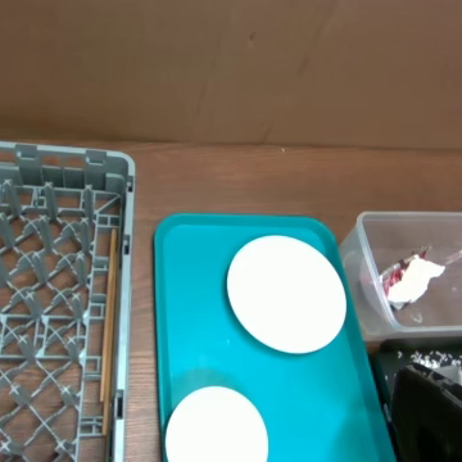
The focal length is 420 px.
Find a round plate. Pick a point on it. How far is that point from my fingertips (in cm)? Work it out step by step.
Where the fingertips would meet: pixel (191, 379), depth ≈ 9.5 cm
Round plate: pixel (286, 290), depth ≈ 63.7 cm
Forward = object depth - fingertip depth = 63.7 - 9.5 = 54.2 cm
Right of the fingertips ≈ 14.0 cm
Down from the fingertips ≈ 5.6 cm
Distance = √(forward² + right² + down²) = √(54.2² + 14.0² + 5.6²) = 56.3 cm
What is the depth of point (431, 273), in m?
0.679
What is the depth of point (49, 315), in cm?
55.0
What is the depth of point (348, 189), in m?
0.779
